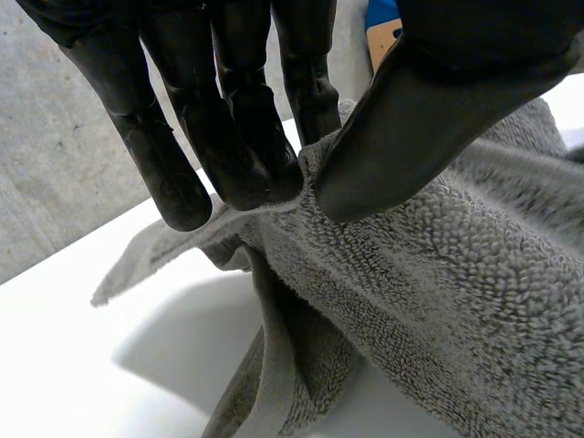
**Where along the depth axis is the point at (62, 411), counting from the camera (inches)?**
11.7 in

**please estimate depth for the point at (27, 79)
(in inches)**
21.5 in

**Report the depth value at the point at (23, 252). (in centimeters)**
55.5 cm

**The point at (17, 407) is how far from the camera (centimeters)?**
31.3 cm

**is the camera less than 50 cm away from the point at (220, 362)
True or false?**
true

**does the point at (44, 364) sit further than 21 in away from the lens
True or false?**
false

